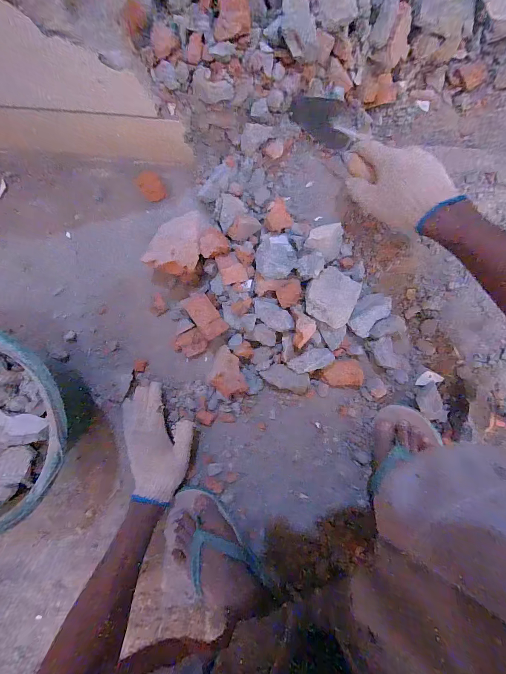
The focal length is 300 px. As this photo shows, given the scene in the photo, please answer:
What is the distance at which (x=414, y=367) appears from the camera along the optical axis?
517 mm

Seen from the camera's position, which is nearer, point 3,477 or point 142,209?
point 3,477

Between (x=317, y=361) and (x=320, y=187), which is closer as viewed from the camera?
(x=317, y=361)

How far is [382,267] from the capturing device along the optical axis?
52.0 centimetres

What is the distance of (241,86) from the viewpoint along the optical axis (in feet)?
1.420

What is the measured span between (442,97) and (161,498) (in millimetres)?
826

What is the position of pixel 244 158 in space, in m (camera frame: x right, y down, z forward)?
(-0.015, -0.296, 0.490)

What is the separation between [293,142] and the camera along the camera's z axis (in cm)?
50.8

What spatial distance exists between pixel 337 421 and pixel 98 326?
1.496 ft

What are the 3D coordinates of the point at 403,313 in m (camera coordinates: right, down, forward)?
(0.265, -0.042, 0.527)

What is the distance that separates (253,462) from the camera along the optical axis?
0.517 meters

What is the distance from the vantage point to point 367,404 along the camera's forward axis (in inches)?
20.26

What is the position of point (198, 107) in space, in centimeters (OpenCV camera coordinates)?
(-8.0, -34.2, 44.0)

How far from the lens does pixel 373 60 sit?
0.480 metres

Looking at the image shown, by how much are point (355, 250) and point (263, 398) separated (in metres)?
0.308

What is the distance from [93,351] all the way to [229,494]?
0.341 metres

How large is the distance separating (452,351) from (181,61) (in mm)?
600

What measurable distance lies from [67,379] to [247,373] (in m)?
0.303

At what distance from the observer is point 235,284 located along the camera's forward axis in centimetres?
48.2

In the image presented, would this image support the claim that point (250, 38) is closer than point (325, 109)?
Yes

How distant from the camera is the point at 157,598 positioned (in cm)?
51.2
